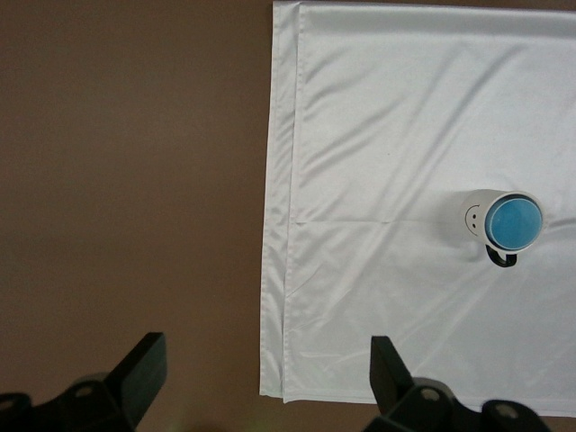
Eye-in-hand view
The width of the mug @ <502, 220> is 11.4 cm.
